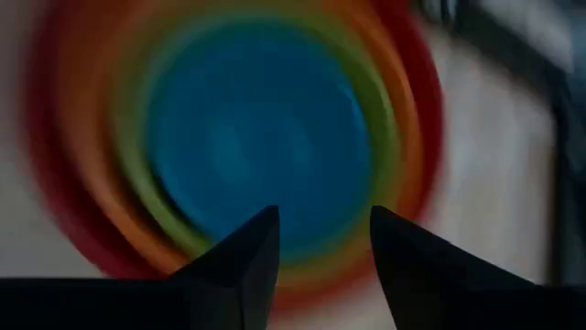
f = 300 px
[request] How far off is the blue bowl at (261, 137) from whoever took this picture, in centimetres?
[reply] The depth is 21.5 centimetres.
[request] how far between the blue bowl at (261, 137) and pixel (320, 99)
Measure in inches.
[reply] About 2.2 inches, straight-line.
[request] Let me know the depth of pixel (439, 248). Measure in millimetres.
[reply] Somewhere near 71 millimetres.
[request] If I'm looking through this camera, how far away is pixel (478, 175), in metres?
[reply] It's 0.386 metres away.
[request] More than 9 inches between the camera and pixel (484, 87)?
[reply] yep
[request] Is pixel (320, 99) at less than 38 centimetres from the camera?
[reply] yep
